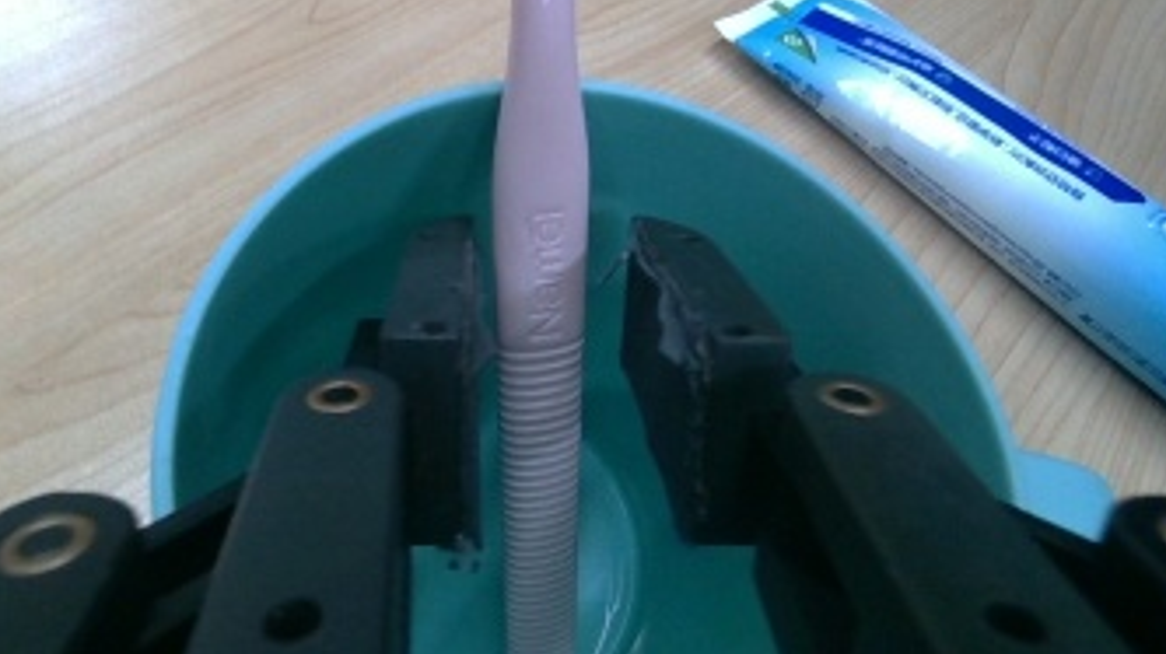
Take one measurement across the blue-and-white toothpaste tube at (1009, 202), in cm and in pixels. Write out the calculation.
Physical size ≈ 3.8 cm
Endpoints: (973, 247), (1064, 136)
Apparent size = √((1064 - 973)² + (247 - 136)²) = 144 px
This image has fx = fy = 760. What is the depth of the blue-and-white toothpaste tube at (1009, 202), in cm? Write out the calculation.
Depth = focal length × physical size / apparent size = 760 × 3.8 / 144 = 20.1 cm
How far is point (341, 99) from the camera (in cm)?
20.9
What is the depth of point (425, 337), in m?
0.075
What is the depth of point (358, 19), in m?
0.223
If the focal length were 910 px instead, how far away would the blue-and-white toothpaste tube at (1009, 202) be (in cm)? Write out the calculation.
Depth = focal length × physical size / apparent size = 910 × 3.8 / 144 = 24.0 cm
